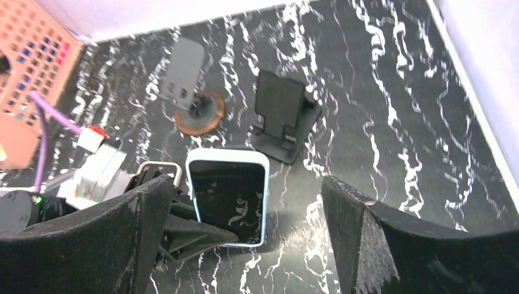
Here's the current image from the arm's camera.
The gripper backs away from the black angled stand at x=289, y=113 by moving to the left.
On the horizontal axis of the image, the gripper is positioned relative to the phone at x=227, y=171 on the right.
In distance from the camera, the black angled stand at x=289, y=113 compared with the phone is farther.
Looking at the image, the phone is positioned relative to the black angled stand at x=289, y=113 in this vertical direction: down.
